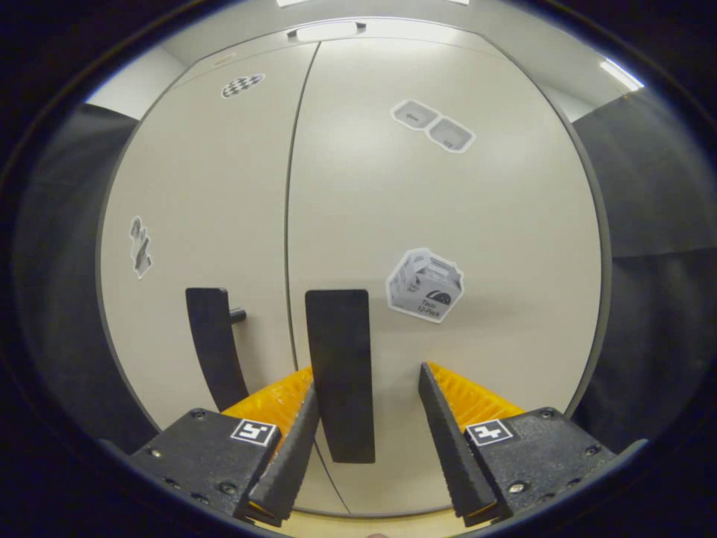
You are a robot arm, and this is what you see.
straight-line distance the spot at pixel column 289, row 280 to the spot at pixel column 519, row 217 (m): 0.164
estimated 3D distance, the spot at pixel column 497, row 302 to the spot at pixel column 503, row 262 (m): 0.031
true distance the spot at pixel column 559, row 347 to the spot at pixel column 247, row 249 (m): 0.258
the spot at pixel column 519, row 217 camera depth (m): 0.137
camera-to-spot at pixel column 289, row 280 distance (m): 0.146
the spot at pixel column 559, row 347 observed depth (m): 0.136
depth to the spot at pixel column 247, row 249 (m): 0.149
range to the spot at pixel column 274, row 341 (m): 0.150
